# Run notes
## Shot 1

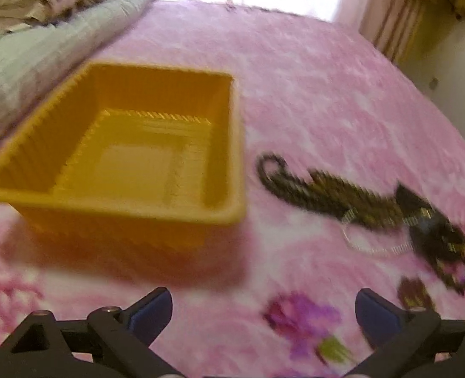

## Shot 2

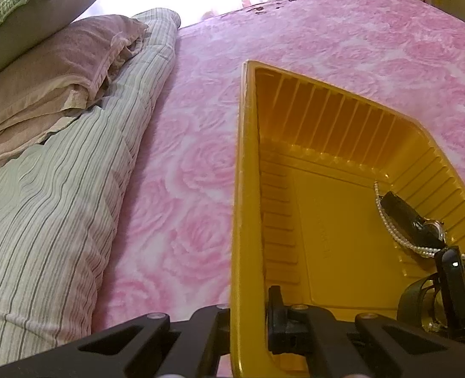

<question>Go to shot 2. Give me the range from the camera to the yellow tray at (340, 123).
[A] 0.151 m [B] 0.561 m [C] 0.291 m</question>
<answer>C</answer>
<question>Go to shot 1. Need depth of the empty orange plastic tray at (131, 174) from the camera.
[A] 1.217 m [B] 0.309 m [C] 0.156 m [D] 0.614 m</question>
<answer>B</answer>
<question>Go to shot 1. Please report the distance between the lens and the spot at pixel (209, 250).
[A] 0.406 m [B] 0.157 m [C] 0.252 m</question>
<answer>C</answer>
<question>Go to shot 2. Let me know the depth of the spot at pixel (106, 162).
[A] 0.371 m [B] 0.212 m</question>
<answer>A</answer>
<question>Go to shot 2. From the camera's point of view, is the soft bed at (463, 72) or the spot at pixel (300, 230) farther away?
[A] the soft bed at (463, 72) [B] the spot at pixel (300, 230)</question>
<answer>A</answer>
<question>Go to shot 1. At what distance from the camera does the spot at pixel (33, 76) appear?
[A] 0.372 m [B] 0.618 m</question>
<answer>A</answer>
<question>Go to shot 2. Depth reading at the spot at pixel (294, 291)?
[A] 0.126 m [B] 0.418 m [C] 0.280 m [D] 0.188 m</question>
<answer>D</answer>
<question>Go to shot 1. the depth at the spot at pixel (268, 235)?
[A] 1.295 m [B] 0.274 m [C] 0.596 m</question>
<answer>B</answer>
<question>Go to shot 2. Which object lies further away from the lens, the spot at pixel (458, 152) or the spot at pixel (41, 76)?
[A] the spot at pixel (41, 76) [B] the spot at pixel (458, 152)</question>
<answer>A</answer>
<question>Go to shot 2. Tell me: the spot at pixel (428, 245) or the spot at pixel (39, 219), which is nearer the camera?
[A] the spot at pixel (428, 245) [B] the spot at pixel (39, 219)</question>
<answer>A</answer>
